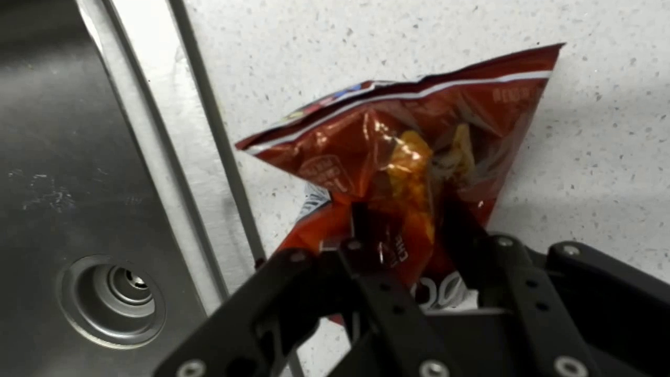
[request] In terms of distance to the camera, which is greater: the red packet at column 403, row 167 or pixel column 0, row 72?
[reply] pixel column 0, row 72
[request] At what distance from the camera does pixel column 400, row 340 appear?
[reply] ~7.7 centimetres
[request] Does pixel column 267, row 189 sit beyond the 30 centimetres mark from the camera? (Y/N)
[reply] N
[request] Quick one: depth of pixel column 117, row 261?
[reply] ~38.9 centimetres
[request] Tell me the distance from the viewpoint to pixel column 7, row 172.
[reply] ~35.7 centimetres
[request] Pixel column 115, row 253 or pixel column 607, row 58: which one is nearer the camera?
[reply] pixel column 607, row 58
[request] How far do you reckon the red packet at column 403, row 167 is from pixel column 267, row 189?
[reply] ~10.0 centimetres
